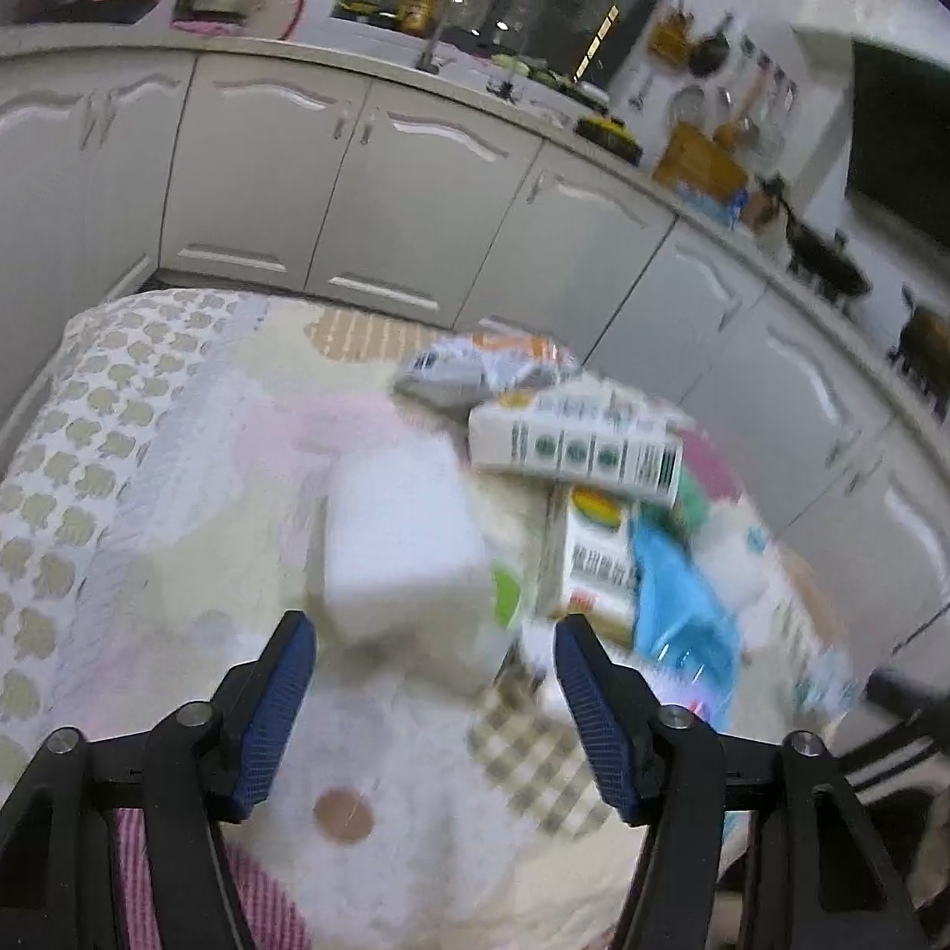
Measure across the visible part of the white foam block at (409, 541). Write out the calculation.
Actual size ≈ 5.7 cm
Opposite edges: (325, 551), (480, 534)
Size in the image = √((480 − 325)² + (551 − 534)²) = 156 px
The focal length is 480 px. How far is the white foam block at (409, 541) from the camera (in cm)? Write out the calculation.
Distance from the camera = focal length × actual size / size in the image = 480 × 5.7 / 156 = 17.5 cm
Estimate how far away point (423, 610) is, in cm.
16.2
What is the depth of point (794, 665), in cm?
28.9
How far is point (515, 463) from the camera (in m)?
0.266
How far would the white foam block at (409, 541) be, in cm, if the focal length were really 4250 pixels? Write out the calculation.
Distance from the camera = focal length × actual size / size in the image = 4250 × 5.7 / 156 = 155.3 cm
